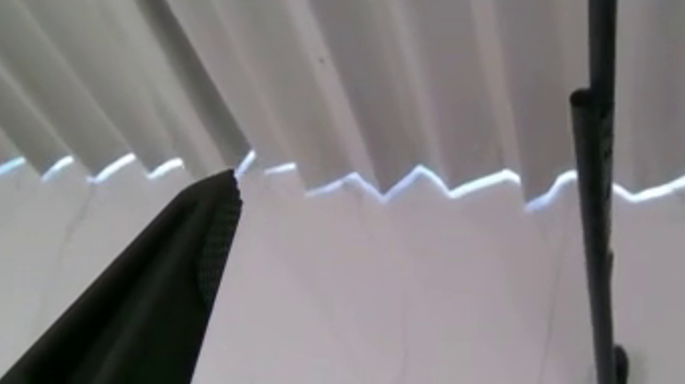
**Please estimate how far point (307, 303) lies from point (401, 239). Use centimeters. No need to be exact.**
25cm

**Tell me the distance from the viewpoint to point (401, 239). Use centimeters. No need to be exact.**
147cm

**Is point (307, 303) or point (493, 35) the nearer one?**
Point (493, 35)

**Say which is nearer to the lens: point (49, 121) or point (327, 373).**
Point (327, 373)

**What is the Euclidean distance between point (49, 121) and point (493, 35)? Use centimeters. No need to be exact.**
129cm

**Tell me how far into the scene point (431, 135) sits, measured from the camera. Use centimeters. No need to be exact.**
145cm

**Camera-to-point (349, 213) range? Use centimeters. No need to be exact.**
157cm

